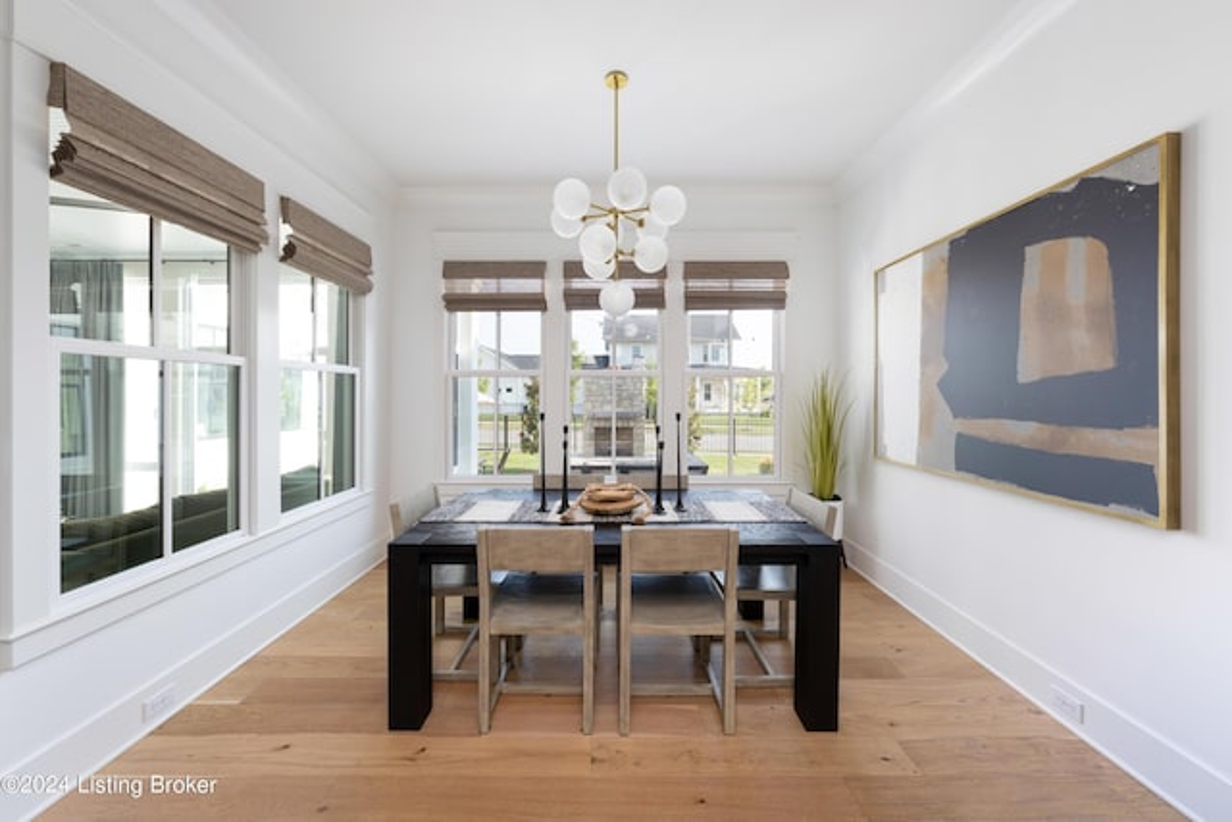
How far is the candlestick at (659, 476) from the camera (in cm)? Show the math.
Edge pixels: (659, 439), (658, 514)
True span ≈ 36.1 cm
Span in pixels = √((659 − 658)² + (514 − 439)²) = 75 px
Focal length ≈ 580 px
Depth = focal length × true span ÷ span in pixels = 580 × 36.1 ÷ 75 = 279.2 cm
